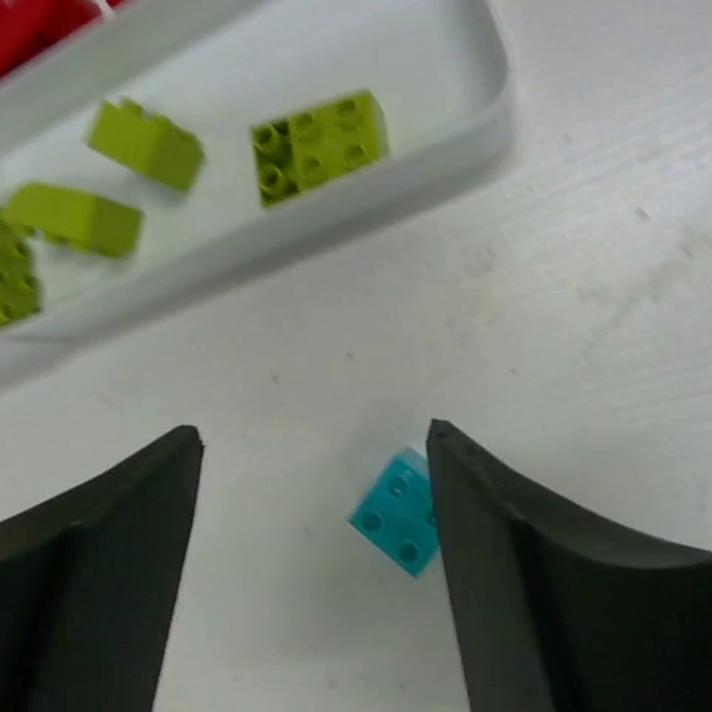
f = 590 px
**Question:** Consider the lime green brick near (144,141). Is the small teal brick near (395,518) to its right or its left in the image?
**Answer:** right

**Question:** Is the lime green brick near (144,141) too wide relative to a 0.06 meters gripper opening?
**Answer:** No.

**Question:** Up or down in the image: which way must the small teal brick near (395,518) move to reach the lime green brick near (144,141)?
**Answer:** up

